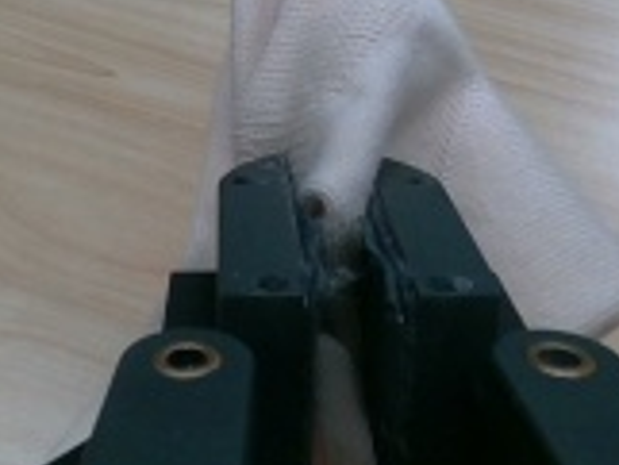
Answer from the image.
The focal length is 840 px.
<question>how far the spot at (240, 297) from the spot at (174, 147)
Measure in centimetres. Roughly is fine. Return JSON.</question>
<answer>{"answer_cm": 20}</answer>
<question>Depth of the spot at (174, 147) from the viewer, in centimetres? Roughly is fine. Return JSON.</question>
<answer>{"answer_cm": 27}</answer>
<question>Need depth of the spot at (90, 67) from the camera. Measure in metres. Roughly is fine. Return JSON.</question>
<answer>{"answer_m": 0.29}</answer>
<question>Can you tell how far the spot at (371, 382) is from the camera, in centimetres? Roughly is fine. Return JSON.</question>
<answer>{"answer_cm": 9}</answer>
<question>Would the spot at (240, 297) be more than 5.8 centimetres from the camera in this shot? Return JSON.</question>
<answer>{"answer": true}</answer>
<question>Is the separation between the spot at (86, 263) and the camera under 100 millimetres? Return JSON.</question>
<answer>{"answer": false}</answer>
